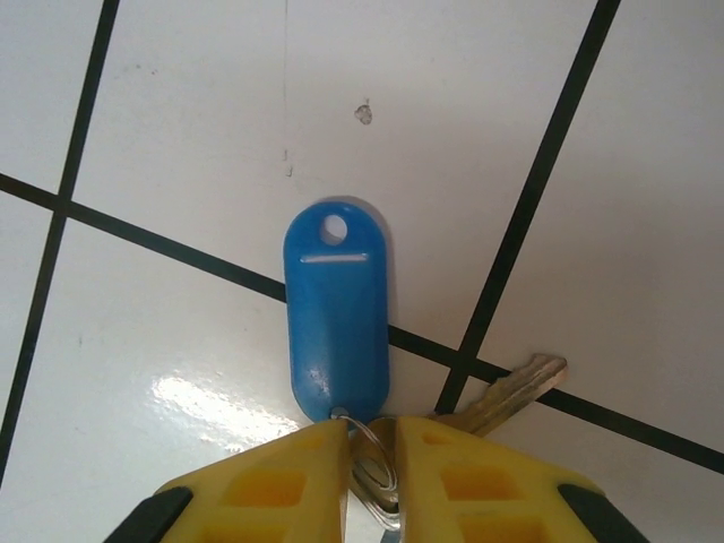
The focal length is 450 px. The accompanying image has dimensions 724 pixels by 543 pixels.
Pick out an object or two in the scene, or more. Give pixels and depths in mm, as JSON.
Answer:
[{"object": "blue oval tag", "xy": [336, 312], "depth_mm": 95}]

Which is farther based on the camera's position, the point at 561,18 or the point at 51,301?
the point at 51,301

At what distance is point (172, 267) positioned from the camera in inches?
4.03

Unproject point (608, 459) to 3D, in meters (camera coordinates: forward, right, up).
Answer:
(0.091, 0.051, -0.038)

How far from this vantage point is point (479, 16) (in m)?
0.086

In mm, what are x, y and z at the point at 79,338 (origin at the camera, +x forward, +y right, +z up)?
(108, -69, -15)

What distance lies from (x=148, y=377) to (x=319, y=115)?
2.86 inches

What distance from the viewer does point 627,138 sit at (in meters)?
0.084

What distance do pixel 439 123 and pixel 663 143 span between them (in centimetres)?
4.2

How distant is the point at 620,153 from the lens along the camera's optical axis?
85 millimetres

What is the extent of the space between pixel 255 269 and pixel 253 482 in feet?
0.147

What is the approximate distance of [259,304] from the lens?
0.100 meters

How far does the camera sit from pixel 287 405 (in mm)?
101

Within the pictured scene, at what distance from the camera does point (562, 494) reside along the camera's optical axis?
2.39 inches

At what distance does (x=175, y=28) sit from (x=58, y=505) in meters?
0.121

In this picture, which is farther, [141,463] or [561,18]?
[141,463]

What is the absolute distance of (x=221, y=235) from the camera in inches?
3.92
